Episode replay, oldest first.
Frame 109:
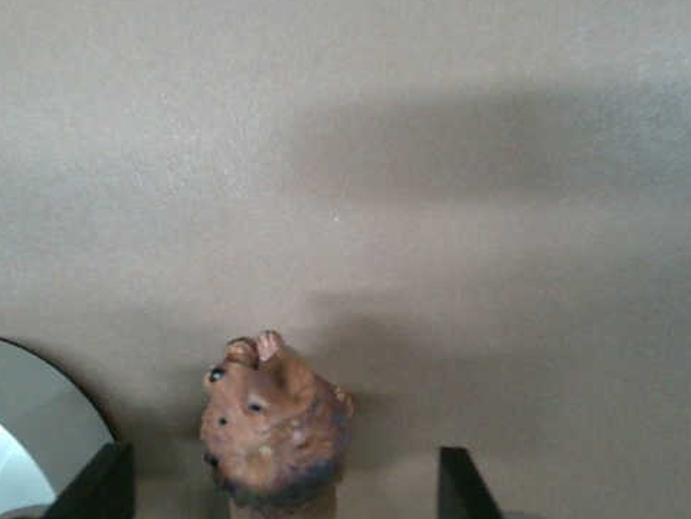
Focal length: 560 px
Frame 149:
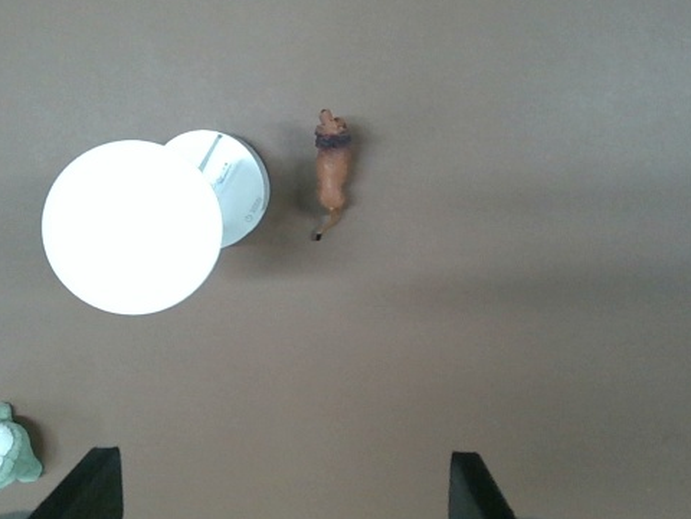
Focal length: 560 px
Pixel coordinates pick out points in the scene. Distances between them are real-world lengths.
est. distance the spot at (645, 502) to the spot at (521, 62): 508 millimetres.
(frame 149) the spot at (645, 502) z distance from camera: 642 millimetres.
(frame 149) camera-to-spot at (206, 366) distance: 617 millimetres.
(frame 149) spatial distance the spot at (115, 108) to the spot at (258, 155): 154 millimetres.
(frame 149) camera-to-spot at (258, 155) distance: 576 millimetres.
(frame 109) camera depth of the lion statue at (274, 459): 112 millimetres.
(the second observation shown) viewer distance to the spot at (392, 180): 580 millimetres.
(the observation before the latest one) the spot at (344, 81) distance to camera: 170 millimetres.
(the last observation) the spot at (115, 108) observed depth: 567 millimetres.
